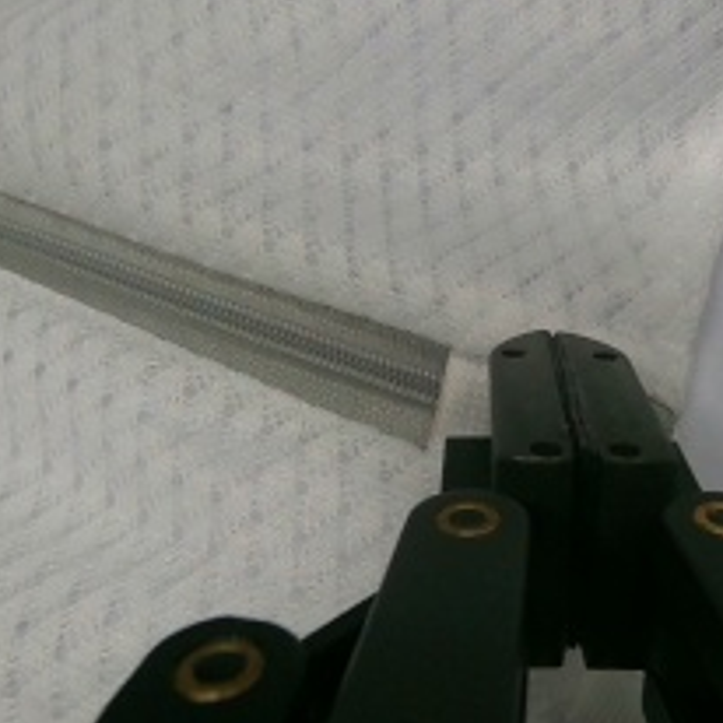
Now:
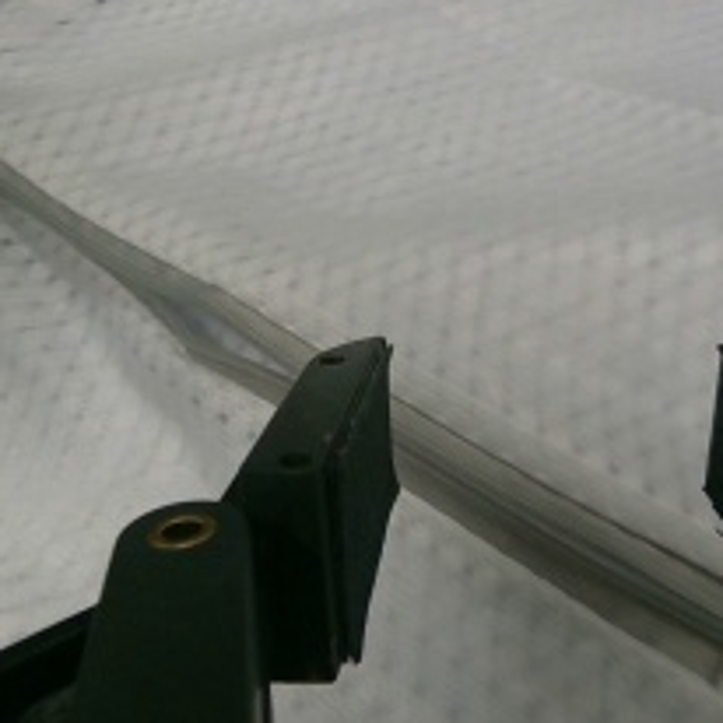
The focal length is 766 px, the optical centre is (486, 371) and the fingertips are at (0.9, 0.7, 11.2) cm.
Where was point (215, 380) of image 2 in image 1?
out of view
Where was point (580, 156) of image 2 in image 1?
out of view
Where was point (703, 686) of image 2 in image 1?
[408, 446]
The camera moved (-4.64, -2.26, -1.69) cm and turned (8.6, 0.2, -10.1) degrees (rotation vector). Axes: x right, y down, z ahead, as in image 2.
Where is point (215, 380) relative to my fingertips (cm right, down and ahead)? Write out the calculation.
Match in image 1: out of view, so can't triangulate
Depth ≈ 16.1 cm
Right of the camera = (x - centre x) · depth / focal length = (215 - 486) · 16.1 / 766 = -5.7 cm
Down from the camera = (y - centre y) · depth / focal length = (380 - 371) · 16.1 / 766 = 0.2 cm
From the fingertips = (right, down, depth) - fingertips = (-5.7, 0.2, 16.1) - (0.9, 0.7, 11.2) = (-6.6, -0.5, 4.9) cm
Between the fingers? no
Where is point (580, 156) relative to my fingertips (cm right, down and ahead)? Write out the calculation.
Match in image 1: out of view, so can't triangulate
Depth ≈ 19.9 cm
Right of the camera = (x - centre x) · depth / focal length = (580 - 486) · 19.9 / 766 = 2.4 cm
Down from the camera = (y - centre y) · depth / focal length = (156 - 371) · 19.9 / 766 = -5.6 cm
From the fingertips = (right, down, depth) - fingertips = (2.4, -5.6, 19.9) - (0.9, 0.7, 11.2) = (1.5, -6.3, 8.7) cm
Between the fingers? no
